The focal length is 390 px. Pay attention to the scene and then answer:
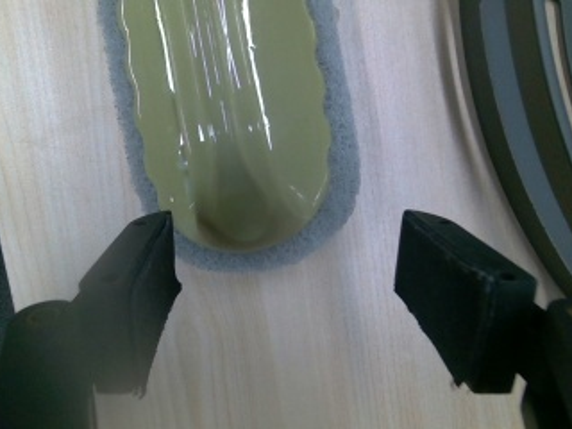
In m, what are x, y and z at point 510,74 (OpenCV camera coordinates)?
(0.083, -0.052, 0.152)

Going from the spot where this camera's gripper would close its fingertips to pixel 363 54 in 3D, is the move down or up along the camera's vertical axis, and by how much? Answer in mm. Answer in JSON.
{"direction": "up", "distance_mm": 68}

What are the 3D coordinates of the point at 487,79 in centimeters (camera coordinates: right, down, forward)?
(7.3, -5.0, 14.9)

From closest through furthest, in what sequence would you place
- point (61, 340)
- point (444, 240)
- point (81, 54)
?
point (61, 340)
point (444, 240)
point (81, 54)

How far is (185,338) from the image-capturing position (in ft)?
0.54

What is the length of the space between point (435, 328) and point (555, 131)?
0.10 m

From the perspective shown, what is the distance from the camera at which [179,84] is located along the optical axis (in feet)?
0.36

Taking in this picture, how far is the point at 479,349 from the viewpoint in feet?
0.24

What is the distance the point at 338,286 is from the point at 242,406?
68 millimetres

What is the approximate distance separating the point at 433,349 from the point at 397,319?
0.02m

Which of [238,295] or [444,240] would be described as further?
[238,295]

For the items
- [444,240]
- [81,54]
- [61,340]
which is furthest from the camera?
[81,54]

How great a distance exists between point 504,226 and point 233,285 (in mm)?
111

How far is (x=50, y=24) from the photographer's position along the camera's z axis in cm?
14.7

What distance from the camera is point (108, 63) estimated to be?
149 millimetres

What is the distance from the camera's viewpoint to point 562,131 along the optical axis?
0.486 feet

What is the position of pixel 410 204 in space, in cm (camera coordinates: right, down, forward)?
(4.9, -0.4, 15.9)

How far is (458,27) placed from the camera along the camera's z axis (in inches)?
5.94

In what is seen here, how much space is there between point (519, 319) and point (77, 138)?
15.8 cm

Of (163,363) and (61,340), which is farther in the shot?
(163,363)

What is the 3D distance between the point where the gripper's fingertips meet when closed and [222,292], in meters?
0.06

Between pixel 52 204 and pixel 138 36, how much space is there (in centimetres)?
8.0

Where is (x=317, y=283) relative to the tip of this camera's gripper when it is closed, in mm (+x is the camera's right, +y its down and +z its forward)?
(14, 22, 49)

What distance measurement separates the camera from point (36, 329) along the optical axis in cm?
6.1

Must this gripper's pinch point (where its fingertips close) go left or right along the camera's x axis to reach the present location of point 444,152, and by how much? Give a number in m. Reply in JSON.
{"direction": "right", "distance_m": 0.062}

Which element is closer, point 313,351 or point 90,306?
point 90,306

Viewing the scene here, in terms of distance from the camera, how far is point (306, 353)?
16.5 cm
